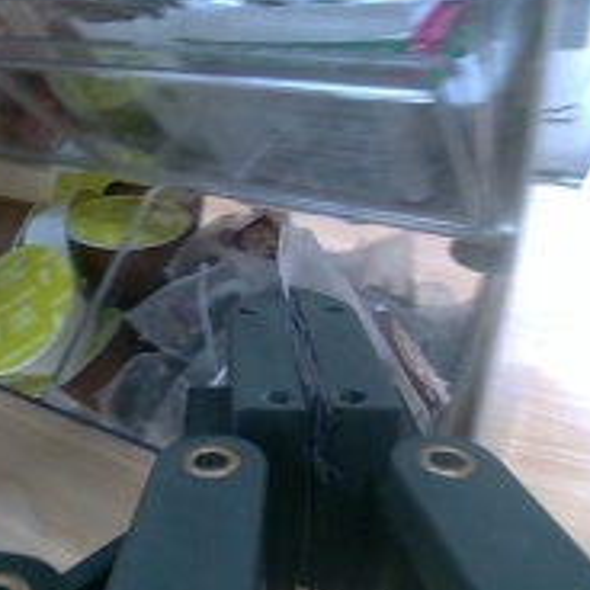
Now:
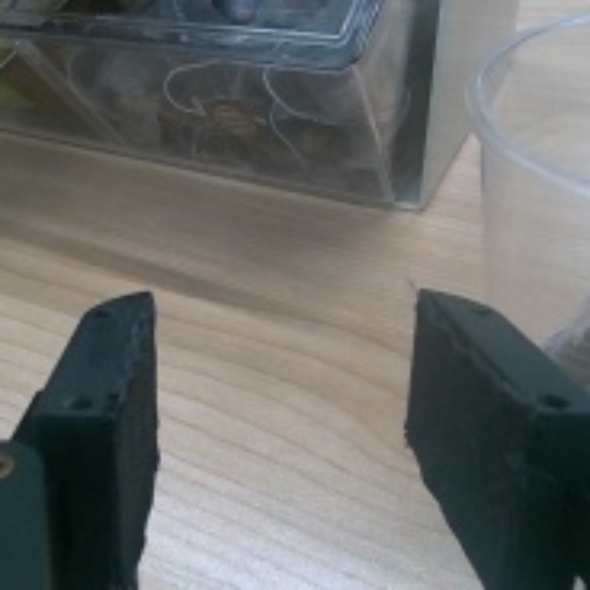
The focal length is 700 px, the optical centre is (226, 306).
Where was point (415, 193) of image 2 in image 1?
hidden
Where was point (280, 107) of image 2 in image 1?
hidden
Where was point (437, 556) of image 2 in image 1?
out of view
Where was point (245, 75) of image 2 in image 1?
hidden
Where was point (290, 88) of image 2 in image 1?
hidden
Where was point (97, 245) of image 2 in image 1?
out of view
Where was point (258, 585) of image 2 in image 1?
out of view
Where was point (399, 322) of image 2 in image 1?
out of view
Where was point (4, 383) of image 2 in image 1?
out of view
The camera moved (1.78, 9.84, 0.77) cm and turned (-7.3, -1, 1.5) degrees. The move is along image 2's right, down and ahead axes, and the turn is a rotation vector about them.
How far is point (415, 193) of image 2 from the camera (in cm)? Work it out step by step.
In image 1: hidden, so can't triangulate
Depth by eye ≈ 24.6 cm
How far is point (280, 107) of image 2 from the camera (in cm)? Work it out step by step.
In image 1: hidden, so can't triangulate
Depth by eye ≈ 21.9 cm
